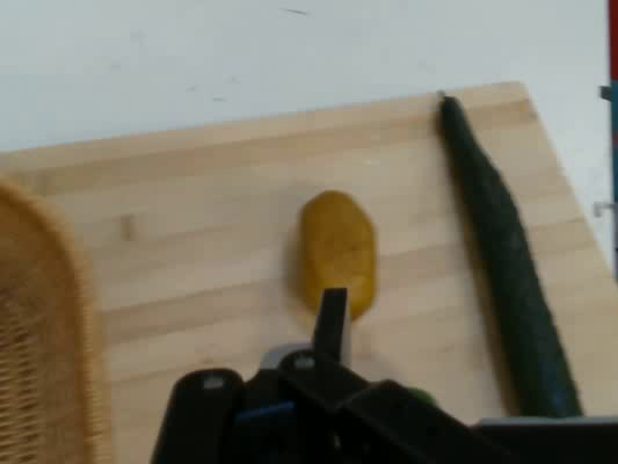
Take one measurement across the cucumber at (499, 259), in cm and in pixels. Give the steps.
Actual size ≈ 3.6 cm
Edges: (481, 264), (530, 251)
Apparent size = √((530 − 481)² + (264 − 251)²) = 51 px
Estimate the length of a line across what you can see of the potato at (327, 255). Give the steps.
Actual size ≈ 5.2 cm
Edges: (297, 255), (377, 255)
Apparent size = 377 − 297 = 80 px
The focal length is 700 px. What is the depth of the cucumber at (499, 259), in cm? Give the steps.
Distance = focal length × actual size ÷ apparent size = 700 × 3.6 ÷ 51 = 49.4 cm
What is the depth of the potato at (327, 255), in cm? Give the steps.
Distance = focal length × actual size ÷ apparent size = 700 × 5.2 ÷ 80 = 45.5 cm
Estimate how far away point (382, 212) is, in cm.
53.3
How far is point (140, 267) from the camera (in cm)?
48.8
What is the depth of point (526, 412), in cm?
44.6
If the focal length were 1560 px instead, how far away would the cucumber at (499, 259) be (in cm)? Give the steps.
Distance = focal length × actual size ÷ apparent size = 1560 × 3.6 ÷ 51 = 110.1 cm
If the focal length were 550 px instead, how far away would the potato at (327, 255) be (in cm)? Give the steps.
Distance = focal length × actual size ÷ apparent size = 550 × 5.2 ÷ 80 = 35.8 cm
